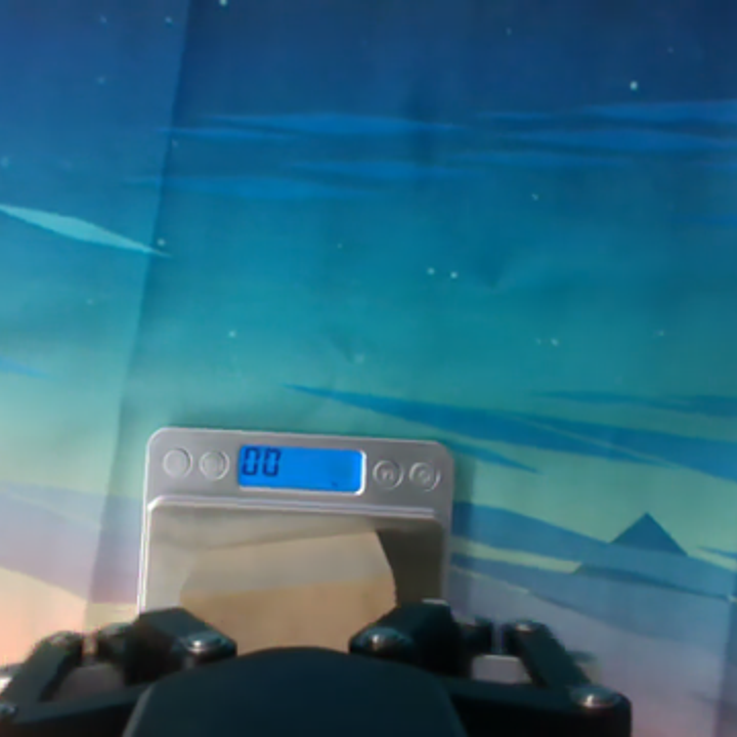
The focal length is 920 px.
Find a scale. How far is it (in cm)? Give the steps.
Pixel: (254, 492)
Opposite edges: (144, 518), (448, 534)
Size in pixels = sqrt((448 - 144)**2 + (534 - 518)**2) = 304 px
Actual size ~ 10.3 cm
Distance = focal length * actual size / size in pixels = 920 * 10.3 / 304 = 31.2 cm
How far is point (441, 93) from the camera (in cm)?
32.4
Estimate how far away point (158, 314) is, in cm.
32.4
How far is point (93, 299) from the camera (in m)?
0.324
